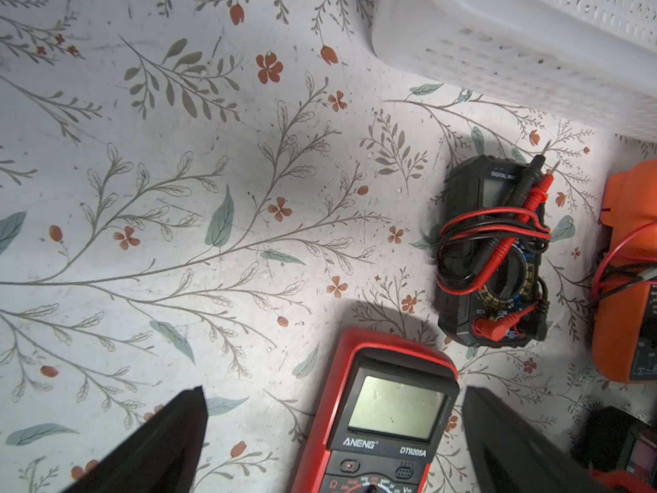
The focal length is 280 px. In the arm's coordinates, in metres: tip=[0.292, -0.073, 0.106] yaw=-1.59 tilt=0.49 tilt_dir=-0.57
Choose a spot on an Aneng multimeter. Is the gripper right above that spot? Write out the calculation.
Aneng multimeter: pixel (389, 426)
Where the gripper would land: (293, 318)
Error right in the picture ~ 0.057 m
Error up in the picture ~ -0.063 m
Picture right, in the arm's axes = (cos(yaw), sin(yaw)) = (cos(-1.59), sin(-1.59)) = (-0.019, -1.000)
Picture up, in the arm's axes = (-sin(yaw), cos(yaw)) = (1.000, -0.019)
Move = error right * picture right + error up * picture up = 0.057 * (-0.019, -1.000) + (-0.063) * (1.000, -0.019) = (-0.064, -0.056) m
New position = tip + move = (0.292, -0.073) + (-0.064, -0.056) = (0.228, -0.129) m
Length of the move = sqrt((-0.064)**2 + (-0.056)**2) = 0.085 m
Lined up (within 0.02 m)? 0.085 >= 0.02, so no
